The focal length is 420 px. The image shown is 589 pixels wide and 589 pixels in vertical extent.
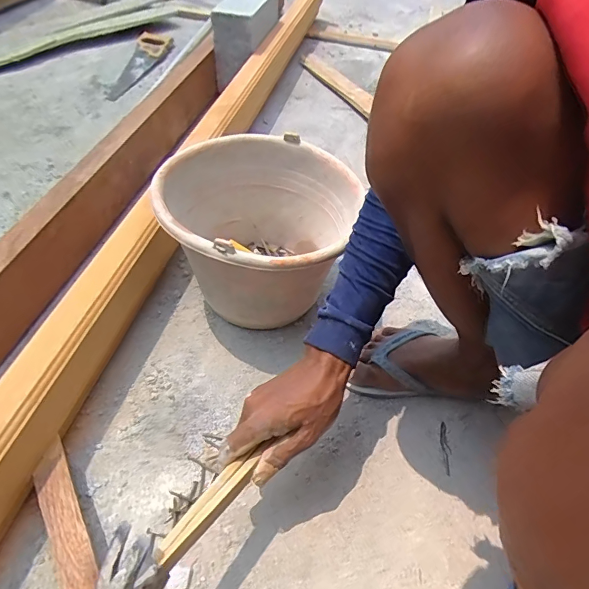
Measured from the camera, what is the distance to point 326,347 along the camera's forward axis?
42.7 cm

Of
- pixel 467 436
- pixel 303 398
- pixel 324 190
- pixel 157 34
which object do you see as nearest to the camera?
pixel 303 398

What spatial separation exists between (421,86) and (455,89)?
2.1 centimetres

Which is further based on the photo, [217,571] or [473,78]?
[217,571]

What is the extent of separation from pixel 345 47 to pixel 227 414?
4.422 ft

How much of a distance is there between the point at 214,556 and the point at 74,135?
927 mm

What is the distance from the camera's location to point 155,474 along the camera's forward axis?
0.498 meters

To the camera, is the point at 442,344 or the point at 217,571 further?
the point at 442,344

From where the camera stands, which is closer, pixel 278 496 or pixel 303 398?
pixel 303 398

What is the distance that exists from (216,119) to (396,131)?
669 mm

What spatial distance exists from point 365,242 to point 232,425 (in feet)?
0.962

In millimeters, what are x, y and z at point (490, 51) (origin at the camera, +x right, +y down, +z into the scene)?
(102, -127, 219)

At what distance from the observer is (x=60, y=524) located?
423 millimetres

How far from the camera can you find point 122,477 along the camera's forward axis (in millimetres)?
495

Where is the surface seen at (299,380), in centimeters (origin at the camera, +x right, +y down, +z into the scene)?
(0.6, 8.7, 41.6)

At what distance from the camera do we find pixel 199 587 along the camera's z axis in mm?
426

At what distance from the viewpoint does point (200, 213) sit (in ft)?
2.174

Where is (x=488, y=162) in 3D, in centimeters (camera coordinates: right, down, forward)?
(11.2, -7.6, 23.9)

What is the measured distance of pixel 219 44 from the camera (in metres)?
1.019

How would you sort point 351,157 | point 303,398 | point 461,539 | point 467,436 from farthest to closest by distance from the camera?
point 351,157, point 467,436, point 461,539, point 303,398

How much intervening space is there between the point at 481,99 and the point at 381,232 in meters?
0.221

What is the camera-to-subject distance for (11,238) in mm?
588

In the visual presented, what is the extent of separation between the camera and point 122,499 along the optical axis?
1.573 ft
